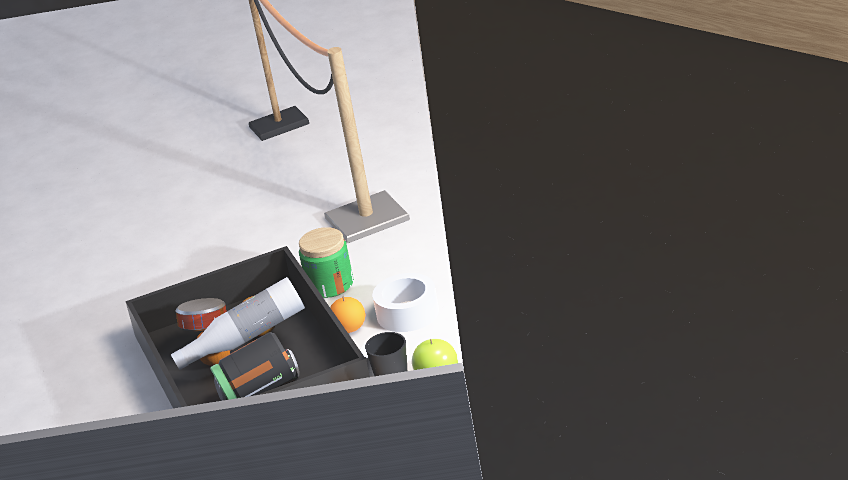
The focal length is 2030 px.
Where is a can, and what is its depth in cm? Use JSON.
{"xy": [199, 313], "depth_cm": 341.0}
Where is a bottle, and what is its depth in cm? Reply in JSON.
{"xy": [243, 322], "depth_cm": 335.6}
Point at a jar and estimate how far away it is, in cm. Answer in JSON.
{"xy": [254, 368], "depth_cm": 323.3}
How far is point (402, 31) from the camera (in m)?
4.40
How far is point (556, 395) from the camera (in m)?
4.79
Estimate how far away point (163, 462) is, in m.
2.87
